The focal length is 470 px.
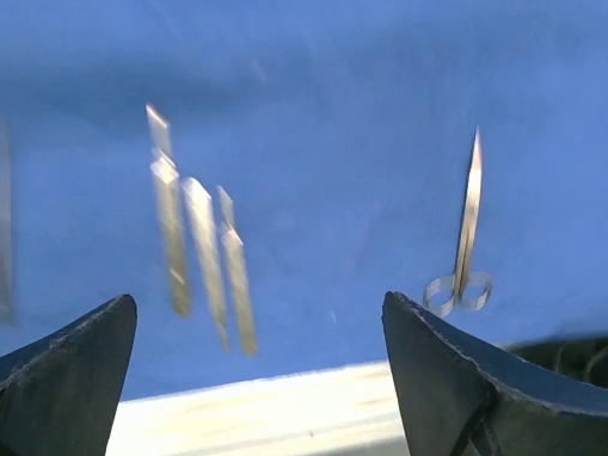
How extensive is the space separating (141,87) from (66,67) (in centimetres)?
3.6

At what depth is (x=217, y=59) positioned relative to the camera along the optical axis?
23.1 centimetres

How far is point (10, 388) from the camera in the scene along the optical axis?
0.256ft

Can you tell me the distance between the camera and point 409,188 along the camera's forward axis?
0.296 meters

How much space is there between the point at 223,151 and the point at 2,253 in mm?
137

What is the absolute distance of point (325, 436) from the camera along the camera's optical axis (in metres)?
0.385

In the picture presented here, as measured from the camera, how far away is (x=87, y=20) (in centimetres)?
21.1

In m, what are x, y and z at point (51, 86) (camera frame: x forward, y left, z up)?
(0.220, 0.123, 0.069)

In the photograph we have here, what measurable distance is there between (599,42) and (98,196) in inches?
11.97

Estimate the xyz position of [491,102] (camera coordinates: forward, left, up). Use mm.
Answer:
(281, -112, 76)

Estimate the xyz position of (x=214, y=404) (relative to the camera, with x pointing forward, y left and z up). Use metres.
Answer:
(0.343, 0.067, -0.131)

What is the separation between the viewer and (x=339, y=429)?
0.385 meters

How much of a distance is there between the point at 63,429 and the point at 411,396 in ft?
0.272

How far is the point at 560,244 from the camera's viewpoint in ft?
1.141

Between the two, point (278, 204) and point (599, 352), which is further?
point (599, 352)

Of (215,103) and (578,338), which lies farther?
(578,338)

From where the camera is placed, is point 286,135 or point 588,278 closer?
point 286,135

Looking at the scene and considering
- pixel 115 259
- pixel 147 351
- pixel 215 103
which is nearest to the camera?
pixel 215 103

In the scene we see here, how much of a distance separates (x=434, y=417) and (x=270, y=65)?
190mm

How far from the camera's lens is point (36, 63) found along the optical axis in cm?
21.3

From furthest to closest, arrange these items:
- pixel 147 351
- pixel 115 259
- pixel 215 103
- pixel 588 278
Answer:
pixel 588 278
pixel 147 351
pixel 115 259
pixel 215 103

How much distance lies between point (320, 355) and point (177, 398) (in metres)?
0.108

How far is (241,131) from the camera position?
10.00 inches
